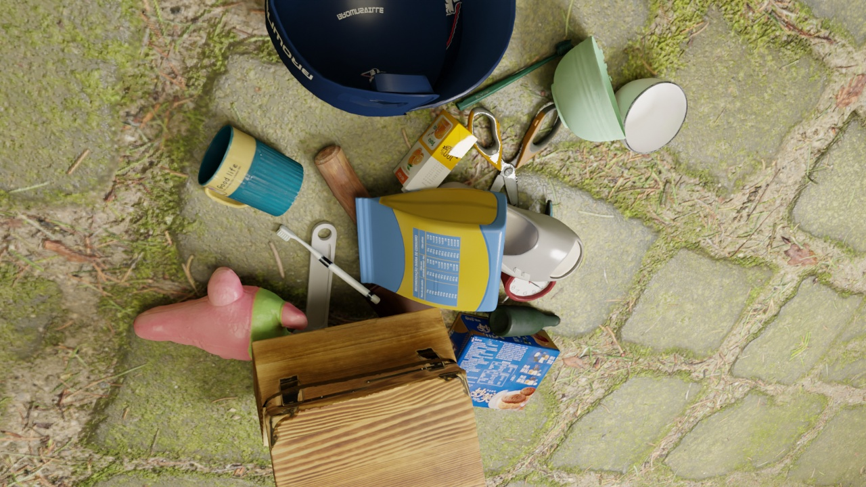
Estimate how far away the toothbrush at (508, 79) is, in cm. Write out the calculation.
Edge pixels: (458, 108), (571, 43)
Physical span parallel to the image plane ≈ 18.6 cm
Span in pixels = √((571 - 458)² + (108 - 43)²) = 130 px
Focal length ≈ 620 px
Depth = focal length × physical span / span in pixels = 620 × 18.6 / 130 = 88.7 cm
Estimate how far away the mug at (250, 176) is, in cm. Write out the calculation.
Edge pixels: (205, 153), (295, 199)
Physical span parallel to the image plane ≈ 13.0 cm
Span in pixels = √((295 - 205)² + (199 - 153)²) = 101 px
Depth = focal length × physical span / span in pixels = 620 × 13.0 / 101 = 79.8 cm
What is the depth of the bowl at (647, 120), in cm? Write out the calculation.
Edge pixels: (647, 78), (647, 153)
Physical span parallel to the image plane ≈ 11.8 cm
Span in pixels = 153 - 78 = 75 px
Depth = focal length × physical span / span in pixels = 620 × 11.8 / 75 = 97.5 cm
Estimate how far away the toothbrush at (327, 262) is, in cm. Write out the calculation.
Edge pixels: (277, 228), (378, 303)
Physical span parallel to the image plane ≈ 18.5 cm
Span in pixels = √((378 - 277)² + (303 - 228)²) = 126 px
Depth = focal length × physical span / span in pixels = 620 × 18.5 / 126 = 91.0 cm
